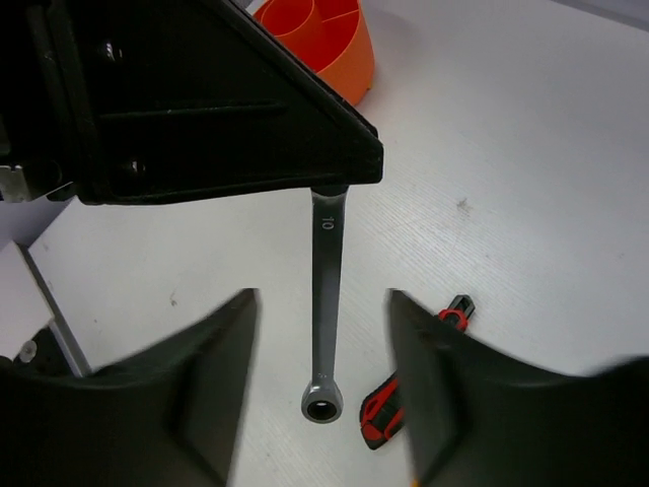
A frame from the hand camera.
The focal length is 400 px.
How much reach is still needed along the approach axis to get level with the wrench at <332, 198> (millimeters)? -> Approx. 13 millimetres.
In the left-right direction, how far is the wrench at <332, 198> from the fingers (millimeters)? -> My estimate is 3 millimetres right.
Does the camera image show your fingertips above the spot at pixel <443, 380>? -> Yes.
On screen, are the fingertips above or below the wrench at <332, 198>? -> In the shot, the fingertips are below the wrench at <332, 198>.
